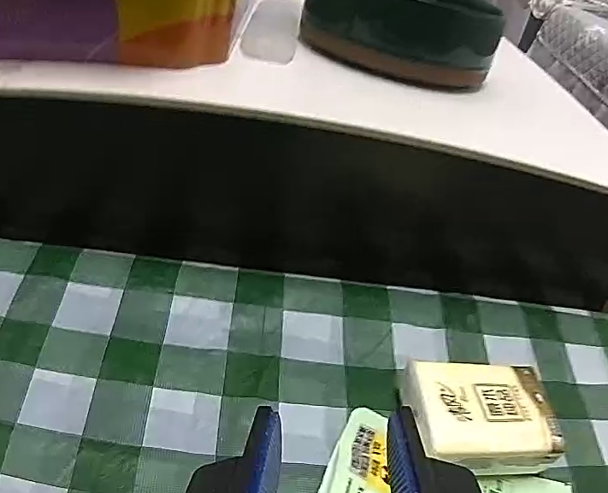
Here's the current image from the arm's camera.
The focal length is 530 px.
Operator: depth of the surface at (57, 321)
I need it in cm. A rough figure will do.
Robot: about 25 cm
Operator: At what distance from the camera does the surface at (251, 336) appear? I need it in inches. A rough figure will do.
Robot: about 10 in
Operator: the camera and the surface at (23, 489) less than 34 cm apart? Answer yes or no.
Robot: yes
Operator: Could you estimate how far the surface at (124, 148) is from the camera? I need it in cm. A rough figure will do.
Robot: about 25 cm
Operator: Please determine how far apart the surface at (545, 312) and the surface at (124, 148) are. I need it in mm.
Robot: about 271 mm
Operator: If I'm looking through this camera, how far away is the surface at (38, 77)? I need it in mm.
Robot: about 242 mm
